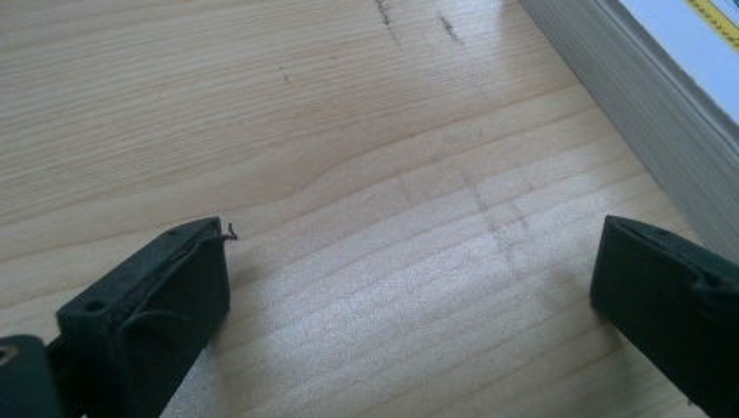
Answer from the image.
The actual distance between the flat book at (637, 112) and the bench at (349, 175) is close to 3 in.
In this image, the depth of the bench at (349, 175) is roughly 5 in.
From the viewpoint of this photo, the flat book at (637, 112) is 4 in away.
By my estimate, the spot at (293, 145) is 5 in from the camera.
The depth at the spot at (574, 67) is 5 in.
Between the spot at (384, 89) and the spot at (551, 349), the lens is nearest to the spot at (551, 349).
